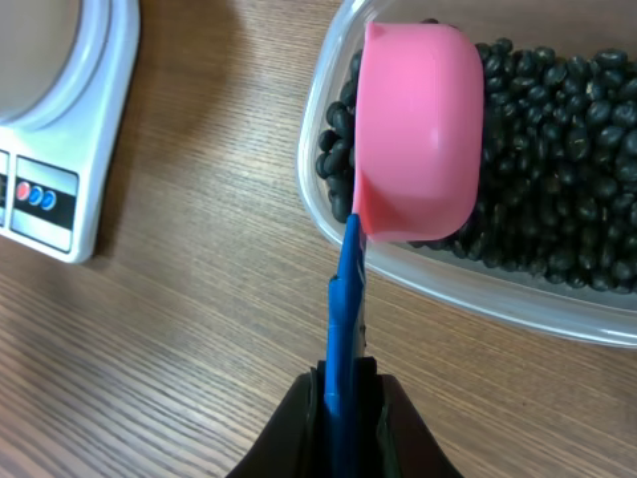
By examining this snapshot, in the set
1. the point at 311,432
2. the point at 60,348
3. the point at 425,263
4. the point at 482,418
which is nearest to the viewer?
the point at 311,432

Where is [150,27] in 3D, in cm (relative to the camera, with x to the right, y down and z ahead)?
(-11.4, -14.5, 30.1)

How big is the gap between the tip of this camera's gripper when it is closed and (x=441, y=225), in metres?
0.06

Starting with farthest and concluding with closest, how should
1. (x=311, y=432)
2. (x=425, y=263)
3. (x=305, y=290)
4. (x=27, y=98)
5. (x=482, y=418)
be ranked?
1. (x=27, y=98)
2. (x=305, y=290)
3. (x=482, y=418)
4. (x=425, y=263)
5. (x=311, y=432)

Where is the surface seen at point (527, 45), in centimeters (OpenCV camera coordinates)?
(10.2, -9.4, 20.1)

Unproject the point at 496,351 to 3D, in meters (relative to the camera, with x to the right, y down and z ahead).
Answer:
(0.086, 0.054, 0.201)

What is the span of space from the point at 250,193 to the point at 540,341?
0.580ft

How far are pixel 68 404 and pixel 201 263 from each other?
0.15 metres

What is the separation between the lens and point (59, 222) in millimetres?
301

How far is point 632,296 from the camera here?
0.490 ft

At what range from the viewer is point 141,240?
0.972ft

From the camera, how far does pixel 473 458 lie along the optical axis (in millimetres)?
204

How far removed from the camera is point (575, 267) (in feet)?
0.52

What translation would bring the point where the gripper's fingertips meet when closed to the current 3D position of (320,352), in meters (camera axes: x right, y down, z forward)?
(-0.005, 0.028, 0.145)

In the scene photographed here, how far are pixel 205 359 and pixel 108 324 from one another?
0.274ft

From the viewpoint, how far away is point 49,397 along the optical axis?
0.33m

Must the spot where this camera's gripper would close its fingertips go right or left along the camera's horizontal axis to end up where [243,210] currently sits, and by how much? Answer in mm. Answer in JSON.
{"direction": "left", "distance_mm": 51}

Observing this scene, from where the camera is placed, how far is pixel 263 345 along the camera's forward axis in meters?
0.25

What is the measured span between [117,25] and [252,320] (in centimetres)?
20.5

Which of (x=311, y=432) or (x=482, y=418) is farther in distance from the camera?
(x=482, y=418)

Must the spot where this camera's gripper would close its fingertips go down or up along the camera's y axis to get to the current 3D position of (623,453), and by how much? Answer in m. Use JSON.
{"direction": "down", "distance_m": 0.060}

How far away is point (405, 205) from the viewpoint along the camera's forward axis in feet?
0.41

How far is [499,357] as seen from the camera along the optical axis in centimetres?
20.1

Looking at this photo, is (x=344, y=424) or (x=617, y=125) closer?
(x=344, y=424)

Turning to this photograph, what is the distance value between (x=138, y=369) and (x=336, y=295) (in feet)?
0.82

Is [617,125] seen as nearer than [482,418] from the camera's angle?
Yes

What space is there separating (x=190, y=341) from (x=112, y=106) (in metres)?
0.16
